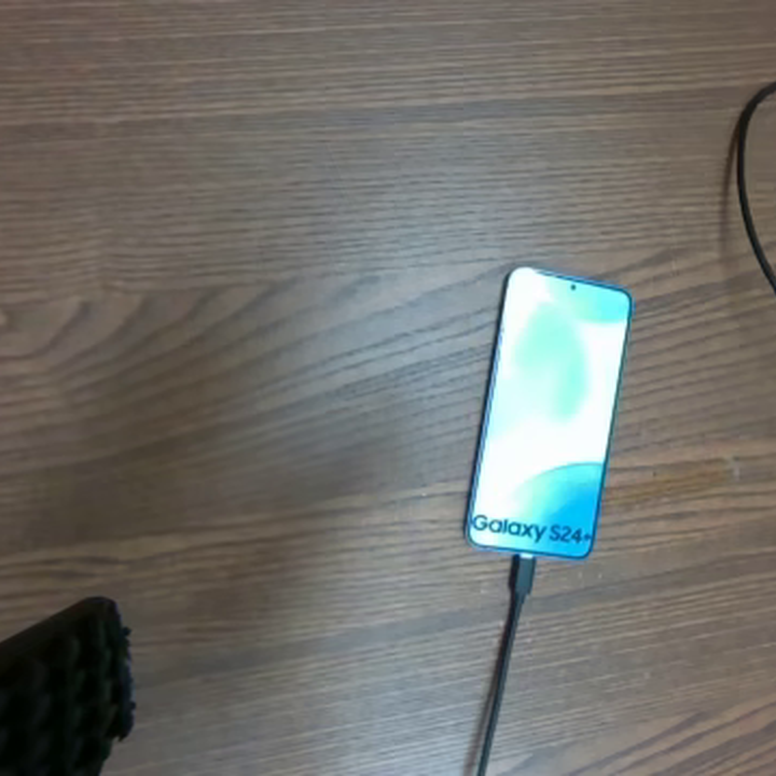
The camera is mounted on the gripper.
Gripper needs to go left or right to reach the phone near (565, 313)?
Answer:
The phone near (565, 313)? right.
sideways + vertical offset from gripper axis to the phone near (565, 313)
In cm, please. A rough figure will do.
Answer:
The gripper should go 6 centimeters to the right and 6 centimeters down.
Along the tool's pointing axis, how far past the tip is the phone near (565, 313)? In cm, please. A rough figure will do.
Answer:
About 31 centimeters along the axis.
